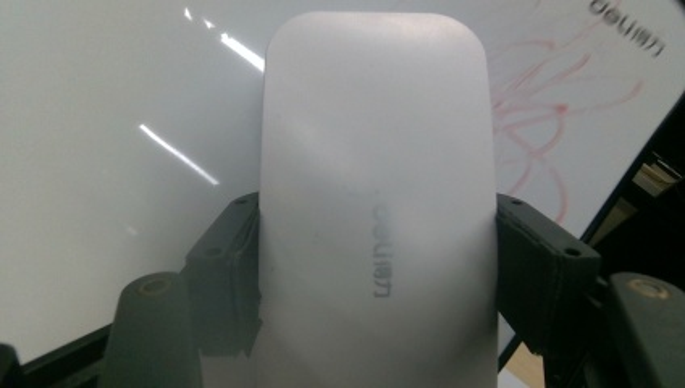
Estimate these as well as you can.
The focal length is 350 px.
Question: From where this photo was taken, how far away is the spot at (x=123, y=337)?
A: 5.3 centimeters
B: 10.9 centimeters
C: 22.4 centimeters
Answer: A: 5.3 centimeters

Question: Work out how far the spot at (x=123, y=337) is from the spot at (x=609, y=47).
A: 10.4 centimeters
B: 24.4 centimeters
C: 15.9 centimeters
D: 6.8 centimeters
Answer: C: 15.9 centimeters

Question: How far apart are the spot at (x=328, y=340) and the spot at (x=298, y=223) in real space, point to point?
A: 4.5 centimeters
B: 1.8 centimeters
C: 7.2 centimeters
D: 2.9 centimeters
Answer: D: 2.9 centimeters

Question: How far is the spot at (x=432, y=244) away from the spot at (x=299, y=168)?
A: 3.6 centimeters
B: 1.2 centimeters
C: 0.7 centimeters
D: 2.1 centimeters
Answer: A: 3.6 centimeters

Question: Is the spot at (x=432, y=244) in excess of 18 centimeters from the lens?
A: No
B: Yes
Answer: A: No

